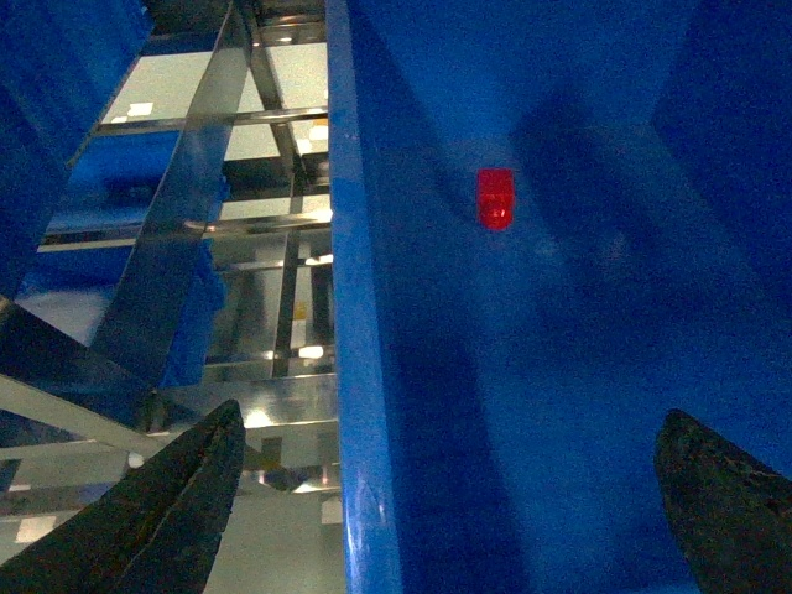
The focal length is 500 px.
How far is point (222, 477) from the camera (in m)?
0.087
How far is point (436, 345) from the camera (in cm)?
39.4
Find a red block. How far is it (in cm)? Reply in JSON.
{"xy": [494, 198], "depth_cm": 45.3}
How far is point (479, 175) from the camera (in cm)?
47.1
